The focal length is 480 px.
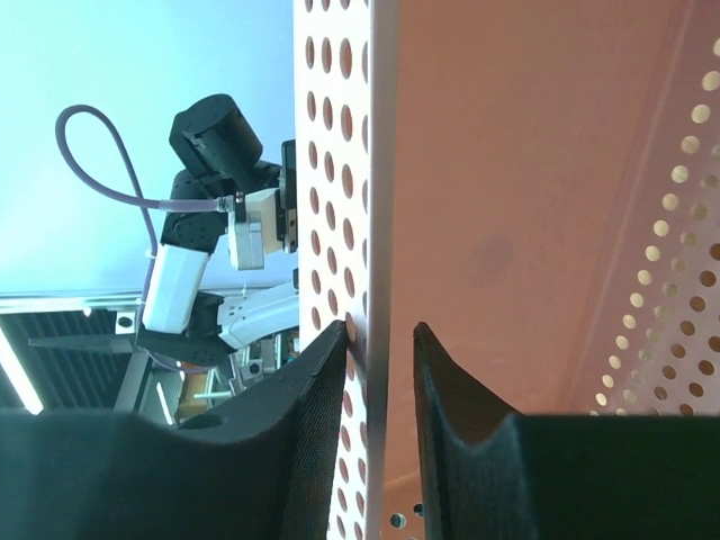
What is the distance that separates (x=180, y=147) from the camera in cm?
46.4

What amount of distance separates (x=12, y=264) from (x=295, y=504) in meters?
1.120

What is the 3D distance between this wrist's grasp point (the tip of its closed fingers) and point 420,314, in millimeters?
76

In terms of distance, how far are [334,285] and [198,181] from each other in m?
0.391

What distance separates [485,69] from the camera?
187 millimetres

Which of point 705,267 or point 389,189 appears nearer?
point 389,189

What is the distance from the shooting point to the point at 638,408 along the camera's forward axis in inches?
10.70

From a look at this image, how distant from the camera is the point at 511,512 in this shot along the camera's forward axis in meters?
0.034

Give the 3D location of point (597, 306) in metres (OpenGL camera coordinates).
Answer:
(0.142, -0.022, -0.276)

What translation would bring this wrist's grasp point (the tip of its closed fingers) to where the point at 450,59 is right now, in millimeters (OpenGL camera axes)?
(27, 98, -30)

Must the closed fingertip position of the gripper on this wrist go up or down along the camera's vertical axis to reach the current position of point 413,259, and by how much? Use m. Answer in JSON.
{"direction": "up", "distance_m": 0.023}

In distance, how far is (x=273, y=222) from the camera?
1.460 ft

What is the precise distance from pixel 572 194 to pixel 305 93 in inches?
5.79

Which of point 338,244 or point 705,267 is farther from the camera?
point 705,267

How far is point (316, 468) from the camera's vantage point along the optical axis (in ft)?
0.313

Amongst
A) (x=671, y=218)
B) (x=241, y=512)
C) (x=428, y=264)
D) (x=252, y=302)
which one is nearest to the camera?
(x=241, y=512)

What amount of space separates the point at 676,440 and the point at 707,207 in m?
0.243

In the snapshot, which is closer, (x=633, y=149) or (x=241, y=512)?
(x=241, y=512)

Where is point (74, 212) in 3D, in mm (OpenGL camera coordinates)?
(-518, 106, -923)

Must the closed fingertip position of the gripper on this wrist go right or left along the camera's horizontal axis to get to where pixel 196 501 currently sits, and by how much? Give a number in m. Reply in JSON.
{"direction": "left", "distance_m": 0.023}

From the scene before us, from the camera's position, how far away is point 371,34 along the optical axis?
0.339 feet

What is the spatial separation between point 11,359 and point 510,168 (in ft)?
11.429

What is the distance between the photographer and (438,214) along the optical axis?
205mm

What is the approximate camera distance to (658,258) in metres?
0.245

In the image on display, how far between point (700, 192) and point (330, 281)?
192mm

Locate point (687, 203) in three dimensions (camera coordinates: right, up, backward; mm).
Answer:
(164, 34, -227)

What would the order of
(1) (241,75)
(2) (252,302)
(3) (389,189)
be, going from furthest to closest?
1. (1) (241,75)
2. (2) (252,302)
3. (3) (389,189)
